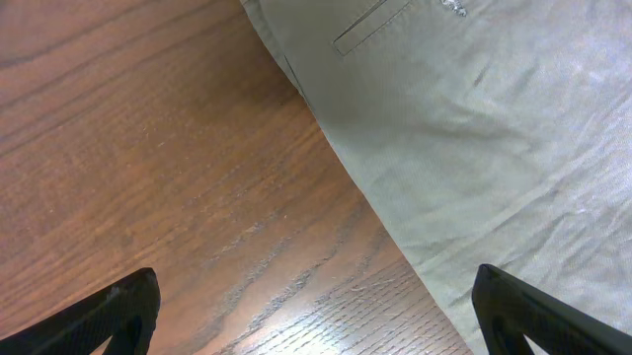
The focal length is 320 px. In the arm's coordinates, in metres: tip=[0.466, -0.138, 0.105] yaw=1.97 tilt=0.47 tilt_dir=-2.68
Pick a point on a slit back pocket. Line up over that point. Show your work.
Slit back pocket: at (376, 19)
Spot straight below the gripper: (319, 238)
Offset right in the image ≈ 0.034 m
Offset up in the image ≈ 0.132 m
Image right, in the arm's axes = (cos(yaw), sin(yaw)) = (cos(1.97), sin(1.97)) = (-0.389, 0.921)
Image up, in the arm's axes = (-sin(yaw), cos(yaw)) = (-0.921, -0.389)
Move = offset right × image right + offset up × image up = 0.034 × (-0.389, 0.921) + 0.132 × (-0.921, -0.389) = (-0.135, -0.020) m
Goal = tip + move = (0.466, -0.138) + (-0.135, -0.020) = (0.331, -0.158) m
Distance to move = √((-0.135)² + (-0.020)²) = 0.136 m
Lined up to begin with (within 0.02 m)? 0.136 ≥ 0.02, so no
